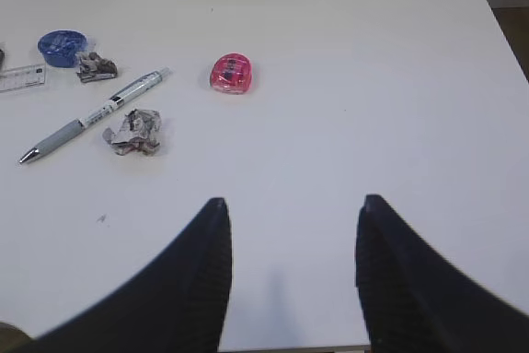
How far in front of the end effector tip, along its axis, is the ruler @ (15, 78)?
About 31.3cm, forward only.
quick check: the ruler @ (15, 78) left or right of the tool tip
Left, as far as I can tell.
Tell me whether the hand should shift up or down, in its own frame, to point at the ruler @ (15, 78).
It's down in the gripper's frame.
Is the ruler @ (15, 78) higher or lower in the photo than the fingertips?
In the photo, the ruler @ (15, 78) appears higher than the fingertips.
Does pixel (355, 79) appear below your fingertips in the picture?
No.
